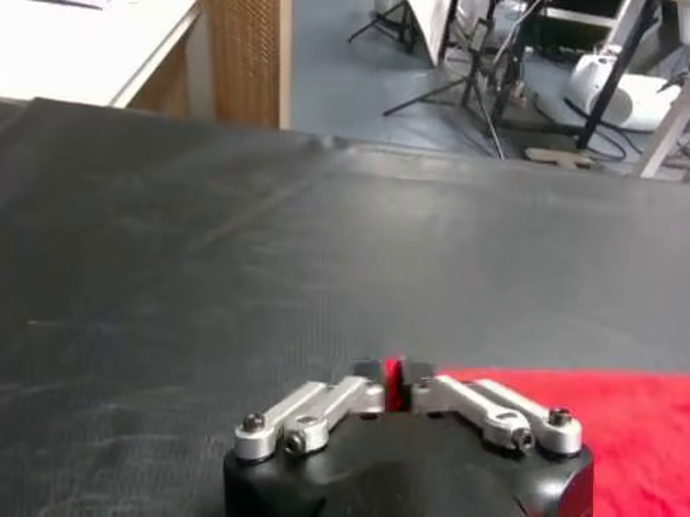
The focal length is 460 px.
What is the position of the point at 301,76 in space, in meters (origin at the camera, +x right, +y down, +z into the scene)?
(-0.224, -0.954, 2.437)

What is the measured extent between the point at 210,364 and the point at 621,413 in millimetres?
197

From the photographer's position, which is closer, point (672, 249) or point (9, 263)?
point (9, 263)

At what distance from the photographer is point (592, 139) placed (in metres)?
2.271

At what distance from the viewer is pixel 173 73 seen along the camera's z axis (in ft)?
2.827

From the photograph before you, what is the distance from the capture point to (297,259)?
0.271 meters

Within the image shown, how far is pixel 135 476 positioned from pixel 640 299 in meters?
0.293

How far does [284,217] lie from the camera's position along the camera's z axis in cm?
29.7

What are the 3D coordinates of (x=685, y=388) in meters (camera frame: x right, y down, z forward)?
(0.174, 0.066, 0.222)

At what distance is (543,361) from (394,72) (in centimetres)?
263.8

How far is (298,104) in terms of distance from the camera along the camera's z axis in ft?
7.213

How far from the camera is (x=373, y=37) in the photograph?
302.1 centimetres

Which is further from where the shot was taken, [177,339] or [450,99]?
[450,99]

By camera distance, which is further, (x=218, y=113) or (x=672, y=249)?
(x=218, y=113)

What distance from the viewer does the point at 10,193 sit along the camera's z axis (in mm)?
283

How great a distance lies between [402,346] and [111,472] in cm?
13.5

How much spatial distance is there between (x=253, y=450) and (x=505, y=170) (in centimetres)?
30.6

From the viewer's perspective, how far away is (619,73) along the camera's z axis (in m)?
1.931

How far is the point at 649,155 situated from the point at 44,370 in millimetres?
1784

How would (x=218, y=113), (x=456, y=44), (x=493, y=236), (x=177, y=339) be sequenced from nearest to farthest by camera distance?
(x=177, y=339) < (x=493, y=236) < (x=218, y=113) < (x=456, y=44)

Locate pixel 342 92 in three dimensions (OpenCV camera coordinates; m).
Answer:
(-0.010, -0.847, 2.353)

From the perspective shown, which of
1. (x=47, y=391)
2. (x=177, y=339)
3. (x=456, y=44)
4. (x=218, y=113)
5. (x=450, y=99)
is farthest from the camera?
(x=456, y=44)

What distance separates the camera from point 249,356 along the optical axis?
22.0cm
